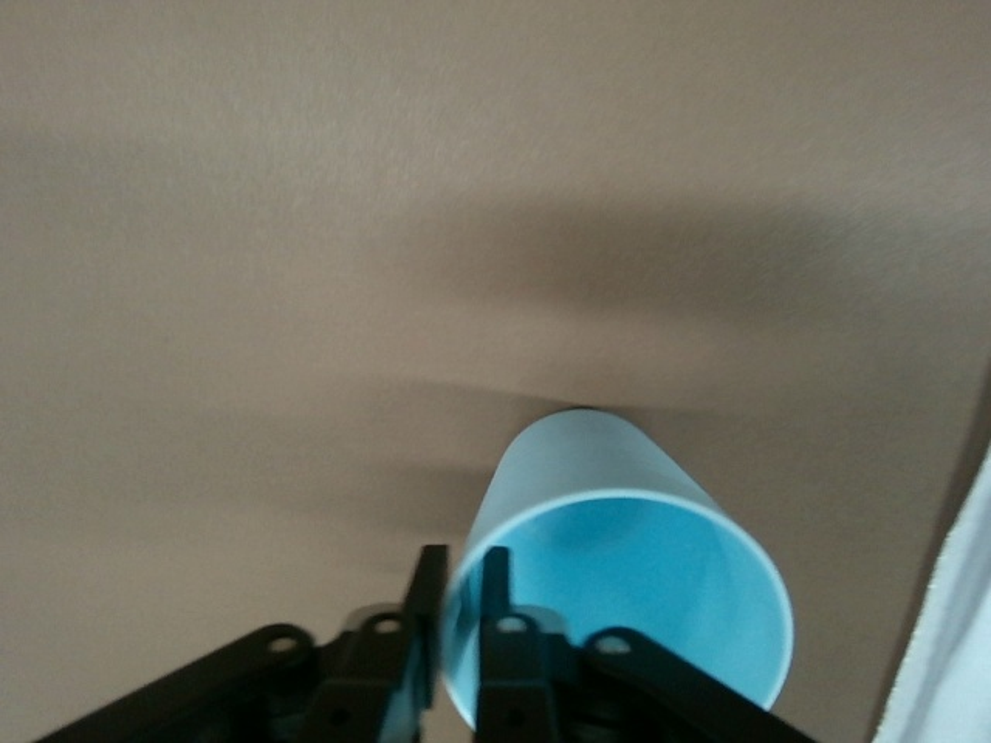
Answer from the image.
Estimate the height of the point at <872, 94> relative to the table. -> Roughly 0.0 cm.
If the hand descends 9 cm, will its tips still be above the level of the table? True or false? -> False.
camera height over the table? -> Roughly 19.2 cm.
